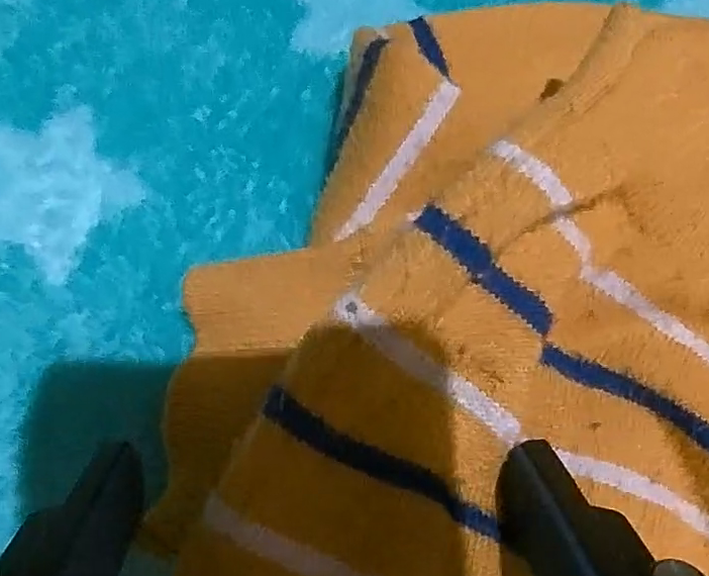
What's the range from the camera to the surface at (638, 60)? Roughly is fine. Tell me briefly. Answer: Its depth is about 13 centimeters.
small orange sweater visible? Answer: yep
